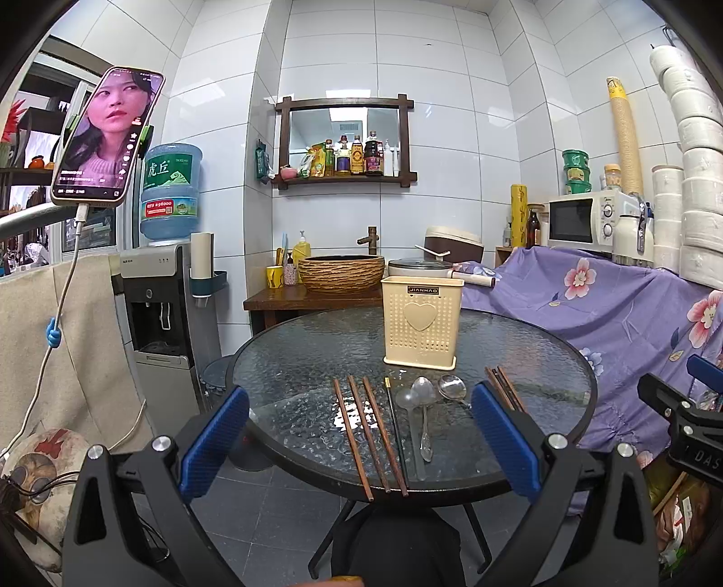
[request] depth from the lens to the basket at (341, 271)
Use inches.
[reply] 42.9 inches, roughly.
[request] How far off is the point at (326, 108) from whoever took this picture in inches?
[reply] 51.4 inches or so.
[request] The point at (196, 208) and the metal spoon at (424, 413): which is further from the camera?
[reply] The point at (196, 208), by depth.
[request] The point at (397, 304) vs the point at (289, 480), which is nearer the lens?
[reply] The point at (397, 304) is closer to the camera.
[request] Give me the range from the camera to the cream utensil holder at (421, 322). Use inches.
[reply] That's 18.7 inches.
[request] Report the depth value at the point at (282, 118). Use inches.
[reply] Maybe 50.4 inches.
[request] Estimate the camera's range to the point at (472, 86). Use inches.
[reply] That's 49.5 inches.
